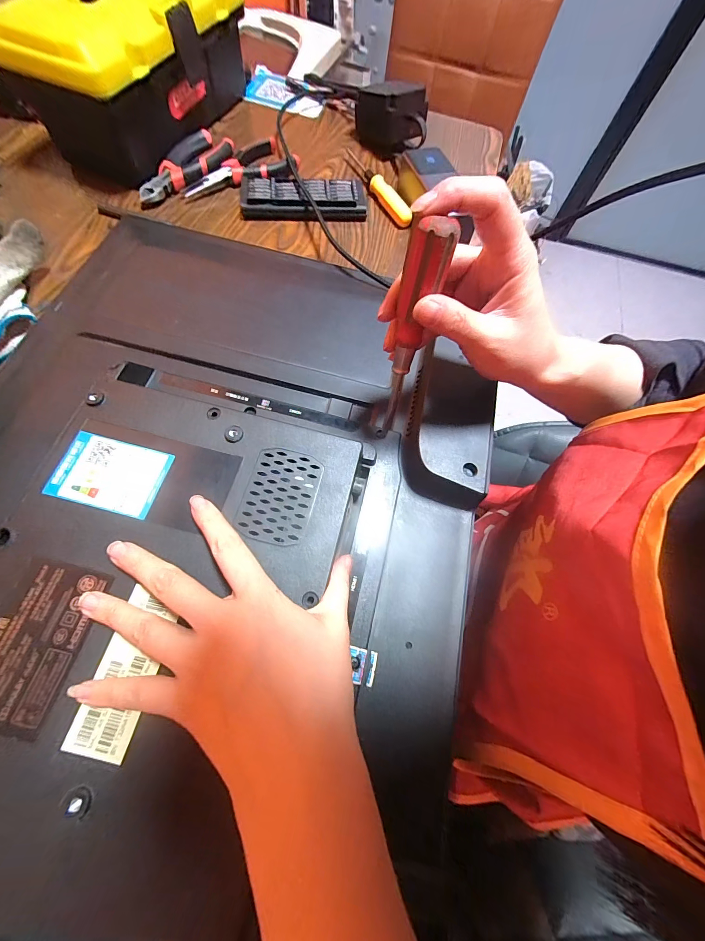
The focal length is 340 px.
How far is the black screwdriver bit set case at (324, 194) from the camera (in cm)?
44.6
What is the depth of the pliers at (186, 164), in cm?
43.7
